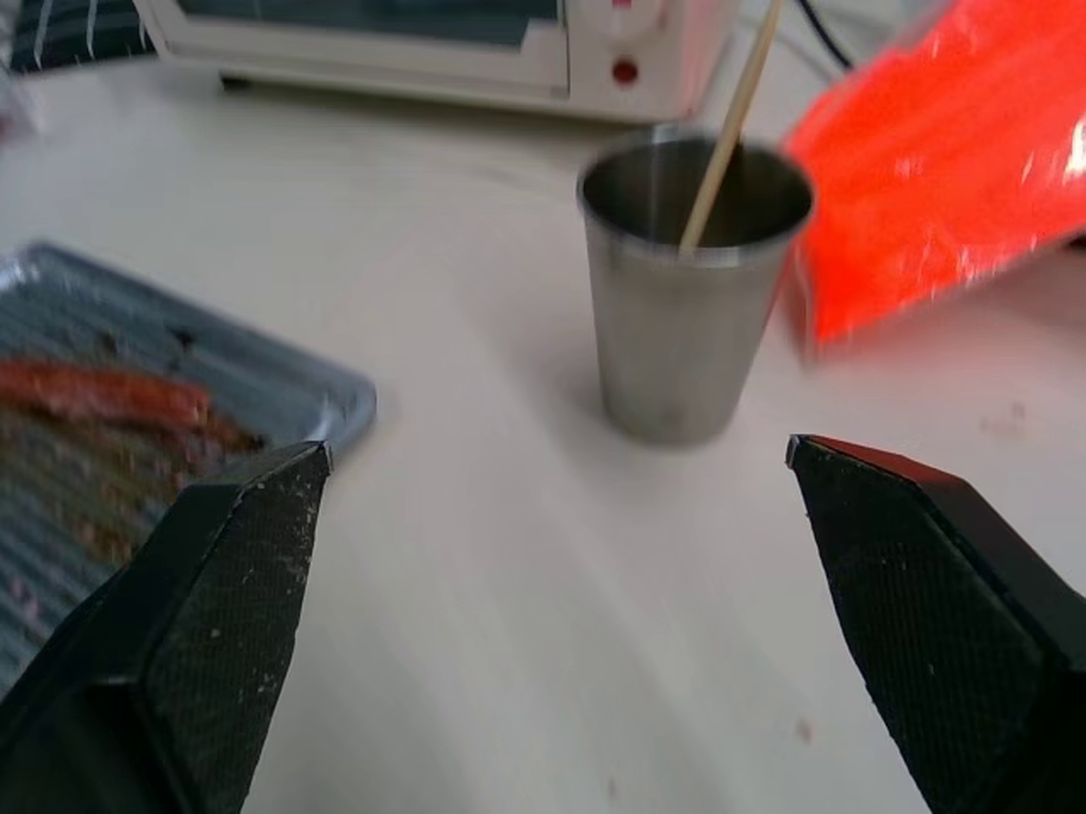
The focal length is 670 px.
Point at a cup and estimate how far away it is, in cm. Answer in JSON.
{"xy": [681, 317], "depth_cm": 20.1}
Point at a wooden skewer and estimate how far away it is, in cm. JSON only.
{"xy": [688, 233], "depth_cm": 21.0}
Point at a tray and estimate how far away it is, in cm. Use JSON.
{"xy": [85, 490], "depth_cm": 25.5}
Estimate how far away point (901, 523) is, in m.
0.076
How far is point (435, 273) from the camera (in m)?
0.325
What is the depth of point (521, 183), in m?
0.370
